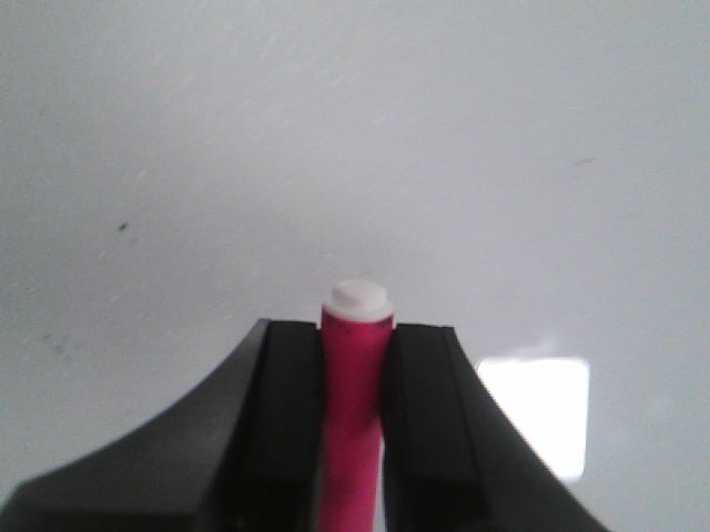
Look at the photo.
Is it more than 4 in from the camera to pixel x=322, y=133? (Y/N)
Y
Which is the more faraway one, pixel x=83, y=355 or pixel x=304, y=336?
pixel x=83, y=355
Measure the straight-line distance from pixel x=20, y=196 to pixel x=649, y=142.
7.0 in
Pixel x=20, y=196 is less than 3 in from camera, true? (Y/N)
N
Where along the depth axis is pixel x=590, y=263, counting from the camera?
6.5 in
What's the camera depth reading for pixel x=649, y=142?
6.4 in
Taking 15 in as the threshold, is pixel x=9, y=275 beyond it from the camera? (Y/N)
N
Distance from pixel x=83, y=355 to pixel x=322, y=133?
3.6 in
